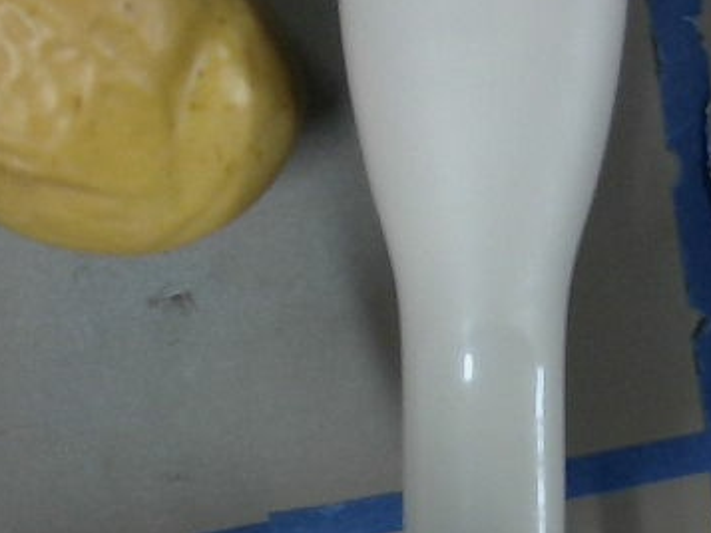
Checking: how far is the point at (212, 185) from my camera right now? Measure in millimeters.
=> 142
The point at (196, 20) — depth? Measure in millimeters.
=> 134
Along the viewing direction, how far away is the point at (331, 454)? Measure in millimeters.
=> 198
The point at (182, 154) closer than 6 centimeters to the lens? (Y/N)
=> N
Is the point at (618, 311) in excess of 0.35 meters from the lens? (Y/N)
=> N
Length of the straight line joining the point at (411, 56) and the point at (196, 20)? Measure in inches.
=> 1.4
